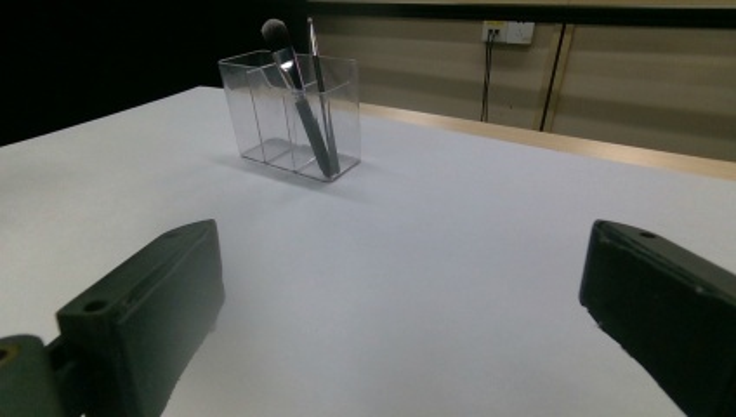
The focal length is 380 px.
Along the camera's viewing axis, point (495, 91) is 56.8 inches out.
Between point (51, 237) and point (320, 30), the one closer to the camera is point (51, 237).
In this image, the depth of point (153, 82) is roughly 37.4 inches.
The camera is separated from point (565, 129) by 55.4 inches.
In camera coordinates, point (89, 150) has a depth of 17.5 inches.
